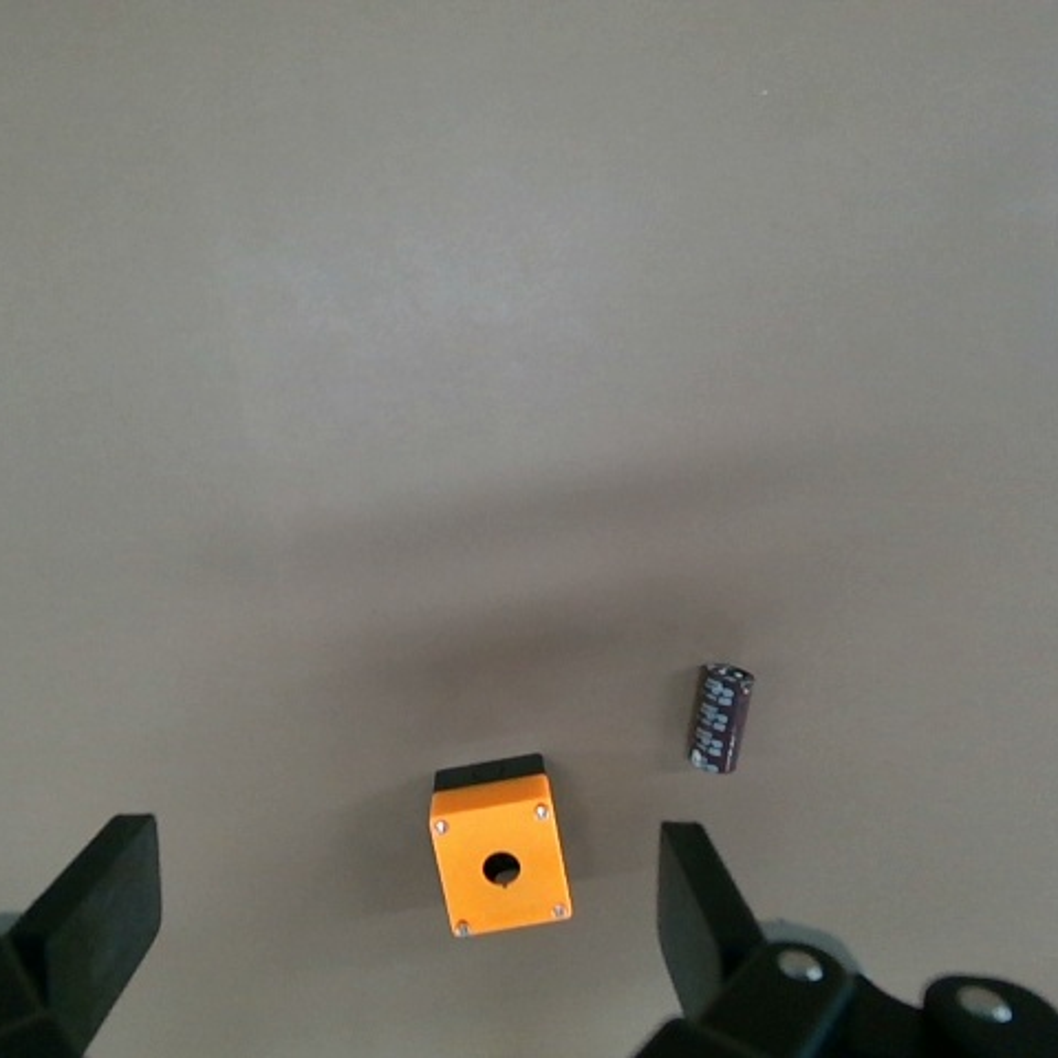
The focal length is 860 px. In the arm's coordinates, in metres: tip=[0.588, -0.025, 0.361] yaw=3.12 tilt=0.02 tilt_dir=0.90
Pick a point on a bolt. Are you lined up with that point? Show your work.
Bolt: at (979, 1001)
Where the gripper would land: (458, 549)
Error right in the picture ≈ 0.069 m
Error up in the picture ≈ 0.014 m (as if seen from straight overhead; perspective puts the point's pixel below the landing spot)
Picture right, in the arm's axes = (cos(yaw), sin(yaw)) = (cos(3.12), sin(3.12)) = (-1.000, 0.022)
Picture up, in the arm's axes = (-sin(yaw), cos(yaw)) = (-0.022, -1.000)
Move = error right × picture right + error up × picture up = 0.069 × (-1.000, 0.022) + 0.014 × (-0.022, -1.000) = (-0.069, -0.012) m
New position = tip + move = (0.588, -0.025) + (-0.069, -0.012) = (0.519, -0.037) m
Length of the move = √((-0.069)² + (-0.012)²) = 0.070 m
Lined up (within 0.02 m)? 0.070 ≥ 0.02, so no
